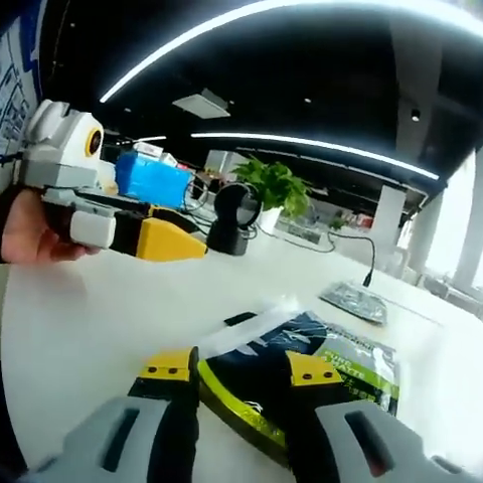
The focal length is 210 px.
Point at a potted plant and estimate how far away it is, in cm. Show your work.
Pixel: (282, 190)
Edges: (260, 161), (287, 215)
Apparent span = sqrt((287 - 260)**2 + (215 - 161)**2) = 60 px
True span ~ 25.8 cm
Distance = focal length * true span / apparent span = 210 * 25.8 / 60 = 90.3 cm
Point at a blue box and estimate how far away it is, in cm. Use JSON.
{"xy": [152, 181], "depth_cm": 56.5}
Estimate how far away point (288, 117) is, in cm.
334.5
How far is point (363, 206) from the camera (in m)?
5.101
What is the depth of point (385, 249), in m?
1.004
